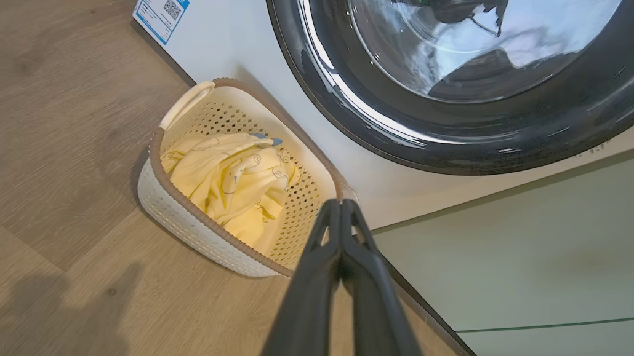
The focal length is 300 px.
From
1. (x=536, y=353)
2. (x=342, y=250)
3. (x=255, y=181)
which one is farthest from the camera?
(x=536, y=353)

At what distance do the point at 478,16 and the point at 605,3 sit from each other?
0.415ft

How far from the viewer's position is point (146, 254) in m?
0.445

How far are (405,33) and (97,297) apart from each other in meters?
0.521

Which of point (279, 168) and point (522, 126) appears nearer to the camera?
point (522, 126)

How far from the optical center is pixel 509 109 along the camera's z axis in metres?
0.356

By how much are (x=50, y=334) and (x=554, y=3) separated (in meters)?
0.676

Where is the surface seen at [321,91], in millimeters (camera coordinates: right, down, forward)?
(7, -126, 433)

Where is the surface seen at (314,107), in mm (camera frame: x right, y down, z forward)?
(-5, -117, 497)

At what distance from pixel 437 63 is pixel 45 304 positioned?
0.562 meters

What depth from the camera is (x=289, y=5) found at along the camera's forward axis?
1.247 feet

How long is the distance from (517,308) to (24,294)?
0.835m

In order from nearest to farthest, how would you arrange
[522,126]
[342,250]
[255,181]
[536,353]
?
[342,250] → [522,126] → [255,181] → [536,353]

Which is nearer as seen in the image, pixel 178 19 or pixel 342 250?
pixel 342 250

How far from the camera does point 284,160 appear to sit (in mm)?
539

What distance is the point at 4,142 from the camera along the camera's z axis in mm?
389

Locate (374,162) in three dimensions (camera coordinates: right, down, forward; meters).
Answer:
(0.100, -0.027, 0.518)

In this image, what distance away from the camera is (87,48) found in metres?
0.495

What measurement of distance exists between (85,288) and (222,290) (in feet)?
0.590

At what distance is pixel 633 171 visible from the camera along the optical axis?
35.2 cm

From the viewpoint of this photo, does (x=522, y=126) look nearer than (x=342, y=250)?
No

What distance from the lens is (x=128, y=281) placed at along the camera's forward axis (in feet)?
1.380

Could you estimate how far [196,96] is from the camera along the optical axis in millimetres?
419
